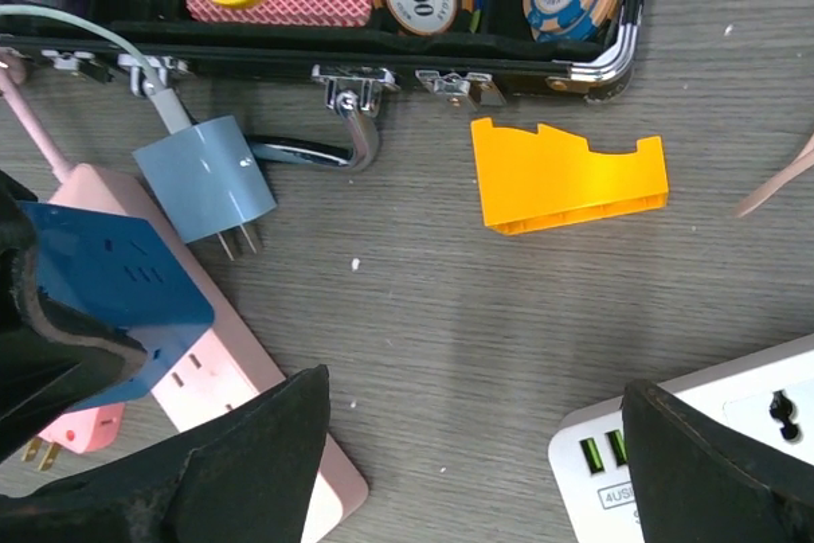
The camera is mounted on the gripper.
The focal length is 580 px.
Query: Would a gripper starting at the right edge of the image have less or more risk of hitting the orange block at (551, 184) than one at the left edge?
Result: More
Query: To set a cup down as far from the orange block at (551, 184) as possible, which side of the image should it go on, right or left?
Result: Left
